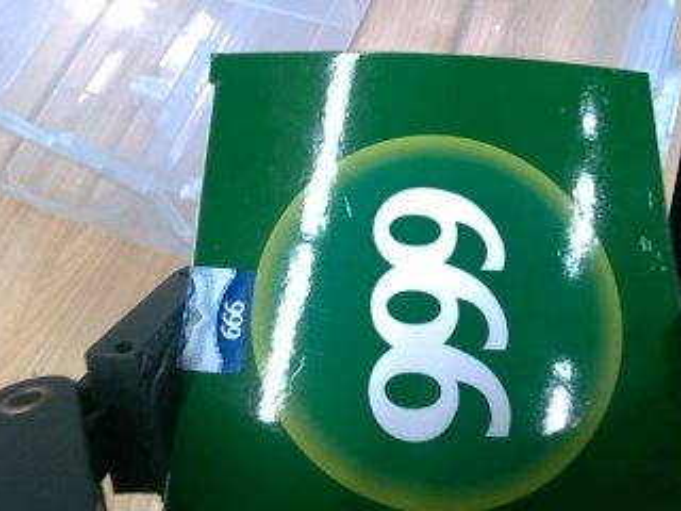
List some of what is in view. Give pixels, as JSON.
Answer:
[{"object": "green box", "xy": [426, 297]}, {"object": "clear case", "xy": [75, 118]}]

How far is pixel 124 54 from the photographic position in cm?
35.9

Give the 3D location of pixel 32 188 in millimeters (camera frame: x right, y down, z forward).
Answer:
(-217, -47, 335)

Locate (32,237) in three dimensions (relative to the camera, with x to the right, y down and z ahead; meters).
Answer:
(-0.210, -0.012, 0.325)

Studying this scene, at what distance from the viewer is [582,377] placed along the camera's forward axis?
2.73 inches

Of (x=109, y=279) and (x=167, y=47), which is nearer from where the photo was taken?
(x=109, y=279)

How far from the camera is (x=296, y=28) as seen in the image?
34.4 cm

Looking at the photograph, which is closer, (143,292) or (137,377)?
(137,377)

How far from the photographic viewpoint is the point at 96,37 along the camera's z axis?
0.367m

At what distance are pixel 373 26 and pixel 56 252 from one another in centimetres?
27.3

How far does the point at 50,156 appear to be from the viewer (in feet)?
1.117

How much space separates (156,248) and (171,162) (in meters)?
0.061

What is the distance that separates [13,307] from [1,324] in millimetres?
13

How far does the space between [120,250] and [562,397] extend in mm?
305

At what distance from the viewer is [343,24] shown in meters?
0.340

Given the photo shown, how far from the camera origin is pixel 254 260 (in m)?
0.076

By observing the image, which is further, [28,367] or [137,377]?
[28,367]

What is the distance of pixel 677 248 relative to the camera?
12.27 inches
